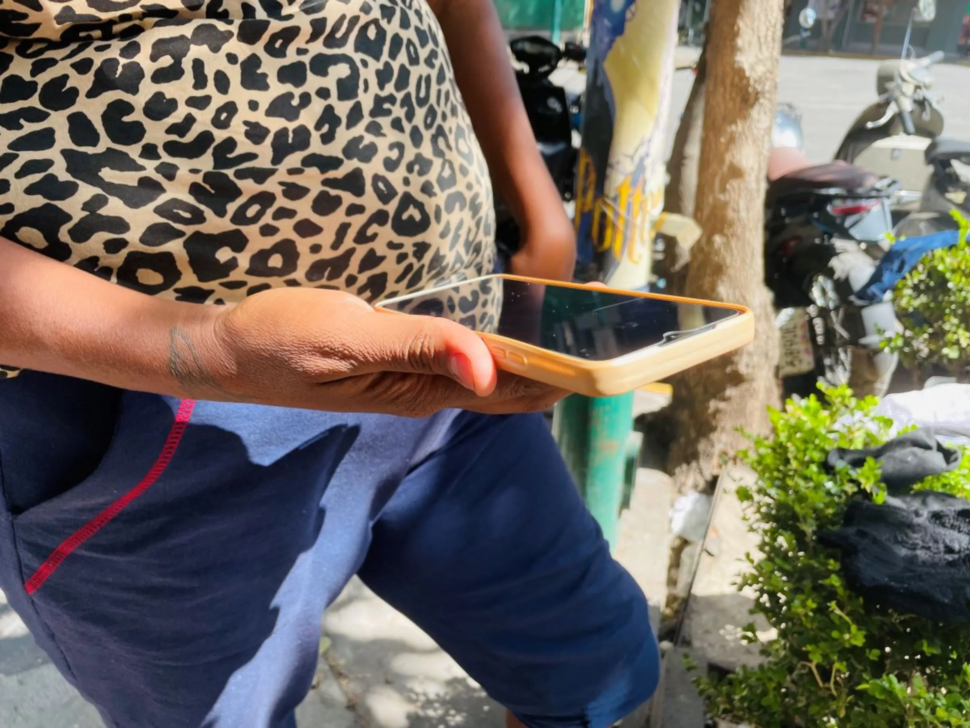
Prompt: What's the depth to the parked scooter at <827, 267>?
Response: Roughly 3.12 metres from the viewpoint.

Prompt: camera to the license plate distance pls
Response: 3.17 metres.

Prompt: Depth to the point at <815, 509>, please.
Response: Approximately 1.92 metres.

Prompt: How much distance separates the camera from the point at <609, 235>?
Response: Depth: 2.19 metres.

Prompt: The point at <227, 439> is how far from the camera?
Response: I'd estimate 1.42 metres.

